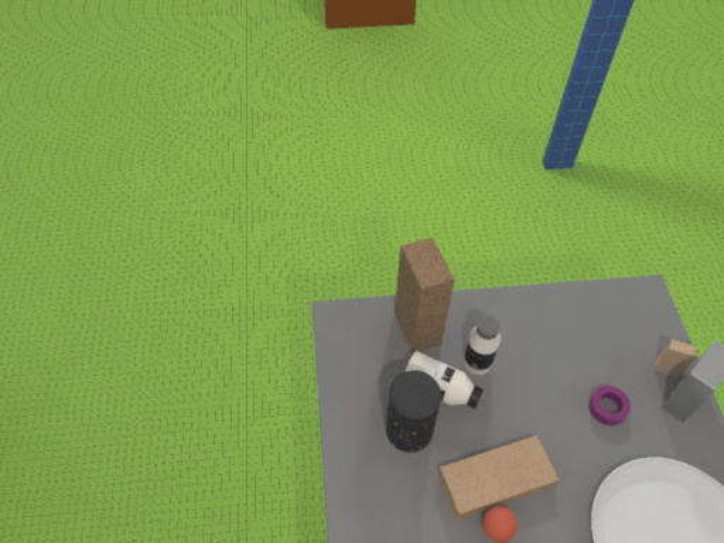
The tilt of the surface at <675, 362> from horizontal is 90°.
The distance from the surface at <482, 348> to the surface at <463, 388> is 0.061 m.
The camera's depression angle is 54°.
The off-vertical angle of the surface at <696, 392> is 0°.
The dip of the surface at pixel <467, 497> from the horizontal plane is 0°.
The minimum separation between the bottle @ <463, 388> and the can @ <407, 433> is 0.020 m.
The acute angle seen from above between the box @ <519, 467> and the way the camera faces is 71°.
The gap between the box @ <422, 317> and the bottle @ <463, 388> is 0.014 m.
